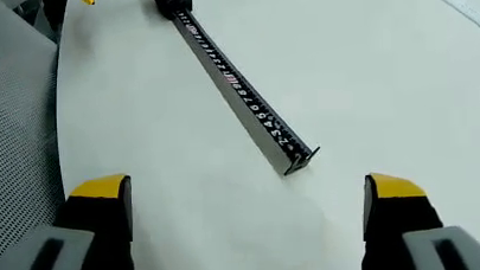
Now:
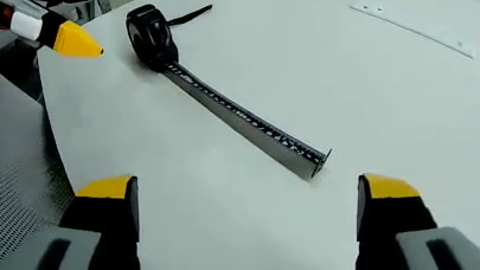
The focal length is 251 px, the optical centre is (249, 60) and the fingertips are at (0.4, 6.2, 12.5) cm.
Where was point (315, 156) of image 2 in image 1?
[299, 150]
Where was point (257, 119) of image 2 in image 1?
[250, 87]
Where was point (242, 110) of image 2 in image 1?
[236, 73]
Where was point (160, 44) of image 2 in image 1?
out of view
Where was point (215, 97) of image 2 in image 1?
[212, 54]
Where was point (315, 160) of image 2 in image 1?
[297, 155]
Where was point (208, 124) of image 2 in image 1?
[197, 84]
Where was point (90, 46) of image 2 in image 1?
out of view
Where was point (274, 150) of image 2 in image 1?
[255, 131]
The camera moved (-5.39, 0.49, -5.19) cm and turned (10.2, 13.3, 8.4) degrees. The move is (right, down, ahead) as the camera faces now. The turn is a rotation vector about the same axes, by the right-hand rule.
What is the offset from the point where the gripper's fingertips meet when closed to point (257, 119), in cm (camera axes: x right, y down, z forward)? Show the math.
Same point in image 1: (250, 87)
Lens distortion: small
Without the rotation = (250, 87) rotated by (-10.2, -13.3, -8.4) degrees = (197, 139)
Parallax in x = 197 − 257 = -60 px
Pixels from centre = 197 − 249 = -52 px
Depth = (focal length × move right − pixels from centre × move ahead) ÷ parallax = (251 × (-5.39) − (-52) × (-5.19)) ÷ (-60) = (-1352.89 − 269.88) ÷ (-60) = -1622.77 ÷ (-60) = 27.0 cm
Right of the camera = (x − centre x) × depth ÷ focal length = (257 − 249) × 27.0 ÷ 251 = 0.9 cm
Down from the camera = (y − centre y) × depth ÷ focal length = (119 − 60) × 27.0 ÷ 251 = 6.3 cm
Offset = (right, down, depth) − fingertips = (0.9, 6.3, 27.0) − (0.4, 6.2, 12.5) = (0.5, 0.1, 14.5) cm
Between the fingers? no
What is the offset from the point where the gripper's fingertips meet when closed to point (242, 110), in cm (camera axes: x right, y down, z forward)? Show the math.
Same point in image 1: (236, 73)
Lens distortion: small
Without the rotation = (236, 73) rotated by (-10.2, -13.3, -8.4) degrees = (180, 127)
Parallax in x = 180 − 242 = -62 px
Pixels from centre = 180 − 249 = -69 px
Depth = (focal length × move right − pixels from centre × move ahead) ÷ parallax = (251 × (-5.39) − (-69) × (-5.19)) ÷ (-62) = (-1352.89 − 358.11) ÷ (-62) = -1711 ÷ (-62) = 27.6 cm
Right of the camera = (x − centre x) × depth ÷ focal length = (242 − 249) × 27.6 ÷ 251 = -0.8 cm
Down from the camera = (y − centre y) × depth ÷ focal length = (110 − 60) × 27.6 ÷ 251 = 5.5 cm
Offset = (right, down, depth) − fingertips = (-0.8, 5.5, 27.6) − (0.4, 6.2, 12.5) = (-1.2, -0.7, 15.1) cm
Between the fingers? no
